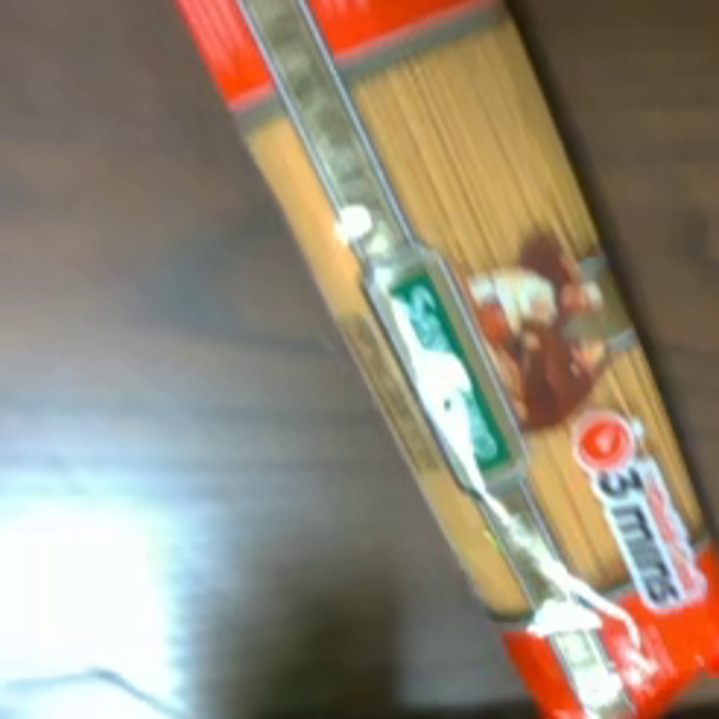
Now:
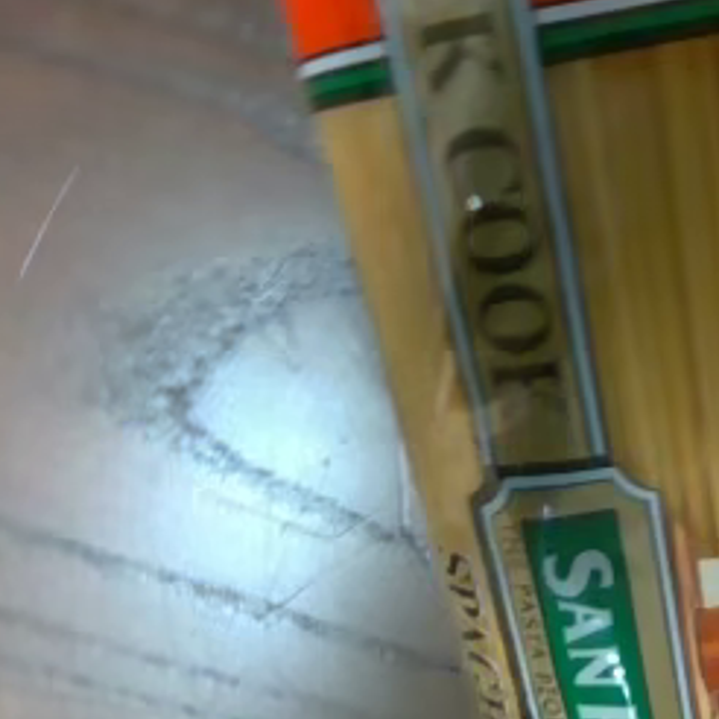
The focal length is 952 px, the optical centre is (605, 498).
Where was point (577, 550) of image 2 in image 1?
[411, 287]
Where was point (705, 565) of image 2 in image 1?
[470, 281]
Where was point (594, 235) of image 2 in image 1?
[382, 146]
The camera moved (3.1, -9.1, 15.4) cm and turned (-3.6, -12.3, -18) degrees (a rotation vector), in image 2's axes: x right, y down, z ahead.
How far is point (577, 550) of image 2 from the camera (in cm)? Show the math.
Same point in image 1: (411, 287)
Lens distortion: small
Without the rotation = (411, 287) rotated by (3.6, 12.3, 18) degrees = (697, 209)
Parallax in y = 209 - 550 = -341 px
Pixels from centre = 209 - 498 = -289 px
Depth = (focal length * move down - pixels from centre * move ahead) / parallax = (952 * (-9.1) - (-289) * 15.4) / (-341) = (-8663.2 - (-4450.6)) / (-341) = -4212.6 / (-341) = 12.4 cm
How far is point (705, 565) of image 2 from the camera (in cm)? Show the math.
Same point in image 1: (470, 281)
Lens distortion: small
Without the rotation = (470, 281) rotated by (3.6, 12.3, 18) degrees = (756, 218)
Parallax in y = 218 - 565 = -347 px
Pixels from centre = 218 - 498 = -280 px
Depth = (focal length * move down - pixels from centre * move ahead) / parallax = (952 * (-9.1) - (-280) * 15.4) / (-347) = (-8663.2 - (-4312)) / (-347) = -4351.2 / (-347) = 12.5 cm
